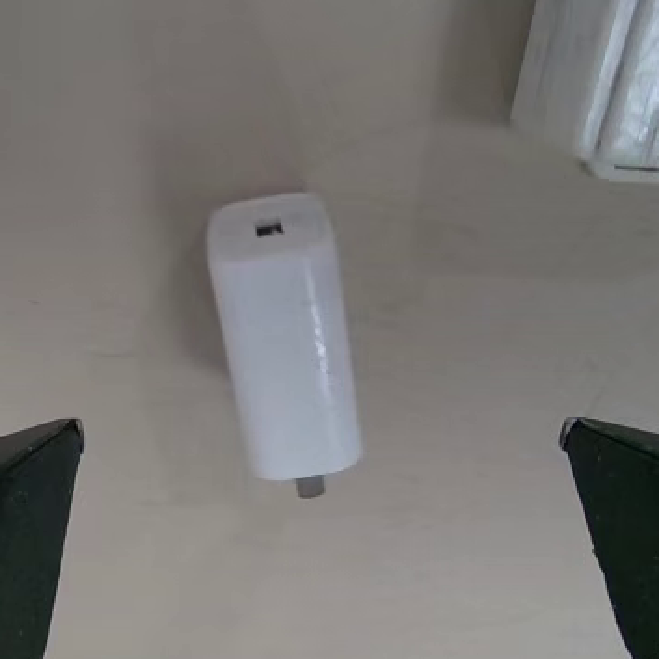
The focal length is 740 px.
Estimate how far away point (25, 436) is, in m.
0.093
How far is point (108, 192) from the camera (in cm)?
15.3
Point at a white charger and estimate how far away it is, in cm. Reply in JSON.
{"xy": [287, 334], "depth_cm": 13.8}
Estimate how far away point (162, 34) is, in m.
0.138
